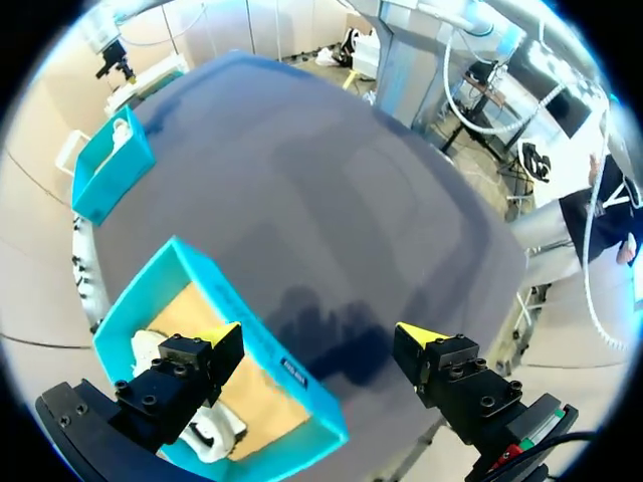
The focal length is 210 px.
What's the depth to the spot at pixel (444, 119)? Report lengths in inches. Roughly is fine.
67 inches.

Distance between the spot at pixel (290, 71) and the spot at pixel (218, 184) please
Report lengths in inches. Roughly is fine.
23 inches.

Which would the camera see as farther away: the spot at pixel (248, 106) or the spot at pixel (218, 184)?
The spot at pixel (248, 106).

does the spot at pixel (290, 71) sit closer to the lens than the spot at pixel (460, 283) does
No.

In this picture, how far from the camera is the spot at pixel (234, 384)? Report lengths in inches. Roughly is fine.
12 inches.

i need the depth for the spot at pixel (356, 262)
Report lengths in inches. Roughly is fine.
16 inches.

